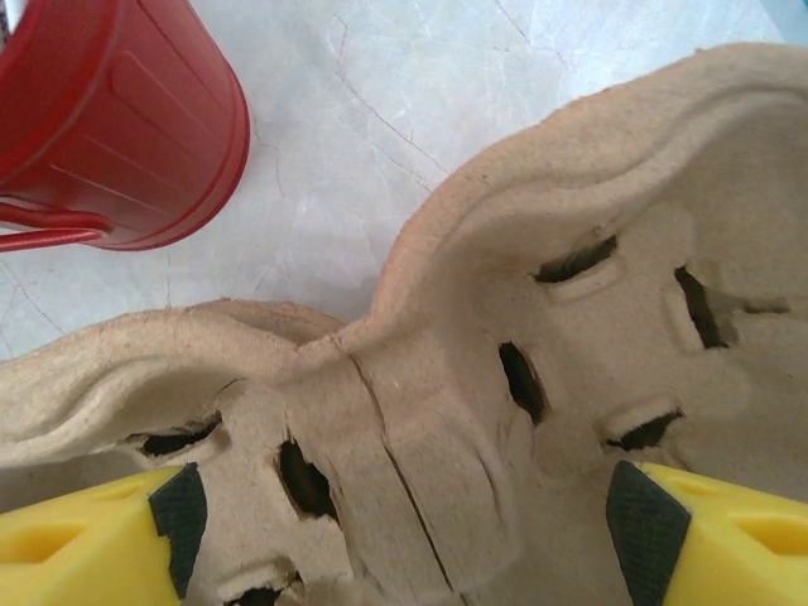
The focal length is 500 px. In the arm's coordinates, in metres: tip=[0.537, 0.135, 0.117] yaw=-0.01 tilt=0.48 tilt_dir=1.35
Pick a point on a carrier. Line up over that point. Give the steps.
Carrier: pixel (530, 291)
Going straight down, the gripper lands at: (401, 478)
Gap right in the image ≈ 0.032 m
Gap up in the image ≈ 0.038 m
Image right, in the arm's axes = (cos(yaw), sin(yaw)) = (cos(-0.01), sin(-0.01)) = (1.000, -0.010)
Image up, in the arm's axes = (-sin(yaw), cos(yaw)) = (0.010, 1.000)
Move = gap right * image right + gap up * image up = 0.032 * (1.000, -0.010) + 0.038 * (0.010, 1.000) = (0.032, 0.038) m
New position = tip + move = (0.537, 0.135) + (0.032, 0.038) = (0.569, 0.173) m
Distance to move = sqrt(0.032^2 + 0.038^2) = 0.050 m
Lined up to begin with (within 0.02 m)? 0.050 >= 0.02, so no
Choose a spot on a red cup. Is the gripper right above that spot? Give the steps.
Red cup: pixel (115, 114)
Going straight down, the gripper lands at: (401, 478)
Gap right in the image ≈ -0.060 m
Gap up in the image ≈ 0.076 m
Image right, in the arm's axes = (cos(yaw), sin(yaw)) = (cos(-0.01), sin(-0.01)) = (1.000, -0.010)
Image up, in the arm's axes = (-sin(yaw), cos(yaw)) = (0.010, 1.000)
Move = gap right * image right + gap up * image up = -0.060 * (1.000, -0.010) + 0.076 * (0.010, 1.000) = (-0.059, 0.077) m
New position = tip + move = (0.537, 0.135) + (-0.059, 0.077) = (0.478, 0.212) m
Distance to move = sqrt((-0.059)^2 + 0.077^2) = 0.097 m
Lined up (within 0.02 m)? 0.097 >= 0.02, so no
